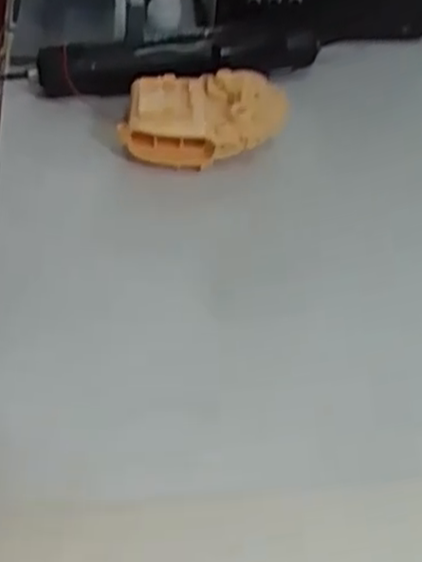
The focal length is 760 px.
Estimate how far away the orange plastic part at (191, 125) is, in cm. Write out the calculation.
Opposite edges: (116, 127), (286, 111)
Physical size ~ 10.9 cm
Size in pixels = sqrt((286 - 116)**2 + (127 - 111)**2) = 171 px
Distance = focal length * physical size / size in pixels = 760 * 10.9 / 171 = 48.4 cm
